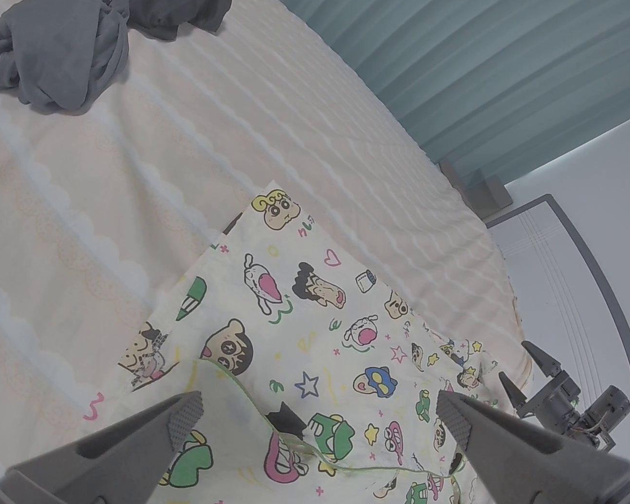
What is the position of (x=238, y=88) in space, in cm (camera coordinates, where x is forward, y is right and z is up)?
(33.2, -11.4, 24.5)

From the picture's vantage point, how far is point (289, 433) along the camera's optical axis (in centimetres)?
16.6

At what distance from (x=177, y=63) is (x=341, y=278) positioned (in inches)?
14.14

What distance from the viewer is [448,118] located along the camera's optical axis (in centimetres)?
123.9

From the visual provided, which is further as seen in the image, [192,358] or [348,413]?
[348,413]

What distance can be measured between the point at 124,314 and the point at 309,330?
155 millimetres

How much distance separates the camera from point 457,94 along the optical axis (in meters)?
1.14

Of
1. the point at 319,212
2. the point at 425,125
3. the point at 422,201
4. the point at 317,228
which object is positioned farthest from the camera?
the point at 425,125

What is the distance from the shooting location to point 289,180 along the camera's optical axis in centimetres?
31.1

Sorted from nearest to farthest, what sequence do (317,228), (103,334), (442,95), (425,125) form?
(103,334) < (317,228) < (442,95) < (425,125)

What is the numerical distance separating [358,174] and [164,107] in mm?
337

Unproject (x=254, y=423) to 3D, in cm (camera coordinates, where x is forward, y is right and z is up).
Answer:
(13.3, -3.8, -10.6)

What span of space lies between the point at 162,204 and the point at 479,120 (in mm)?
1627

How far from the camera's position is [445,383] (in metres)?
0.34

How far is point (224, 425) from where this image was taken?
129 millimetres

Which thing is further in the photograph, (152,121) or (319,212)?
(319,212)

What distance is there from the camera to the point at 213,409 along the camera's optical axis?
5.05 inches

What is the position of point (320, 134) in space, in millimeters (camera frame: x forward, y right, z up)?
(434, 9, 213)

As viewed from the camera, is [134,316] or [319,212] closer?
[134,316]

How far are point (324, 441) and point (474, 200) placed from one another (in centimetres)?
155.7

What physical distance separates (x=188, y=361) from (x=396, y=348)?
0.810 feet

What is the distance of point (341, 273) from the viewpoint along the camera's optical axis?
28.7 cm

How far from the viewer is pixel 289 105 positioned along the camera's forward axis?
16.13 inches
